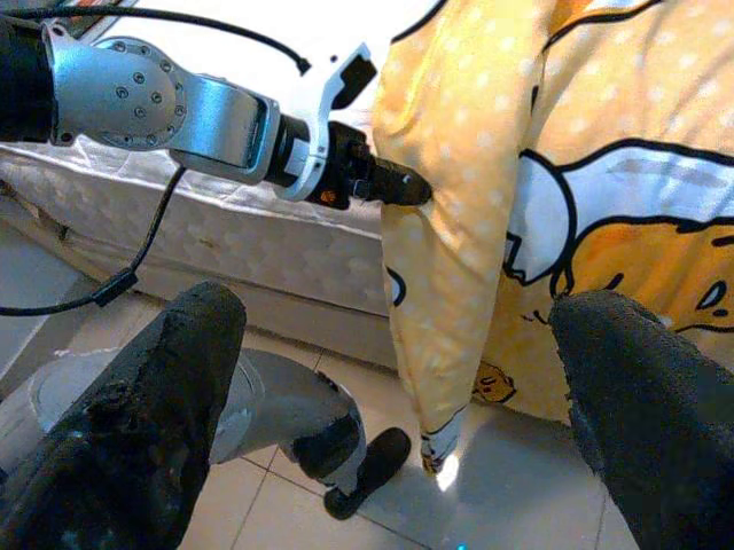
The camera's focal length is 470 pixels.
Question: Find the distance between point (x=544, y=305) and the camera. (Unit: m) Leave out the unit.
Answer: 0.400

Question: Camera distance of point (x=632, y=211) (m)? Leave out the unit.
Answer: 0.318

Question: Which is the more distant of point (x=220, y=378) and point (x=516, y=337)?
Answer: point (x=516, y=337)

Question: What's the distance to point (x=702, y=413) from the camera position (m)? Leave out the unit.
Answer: 0.060

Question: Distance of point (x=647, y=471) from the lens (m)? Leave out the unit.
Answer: 0.069

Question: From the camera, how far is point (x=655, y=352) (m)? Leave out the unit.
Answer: 0.071

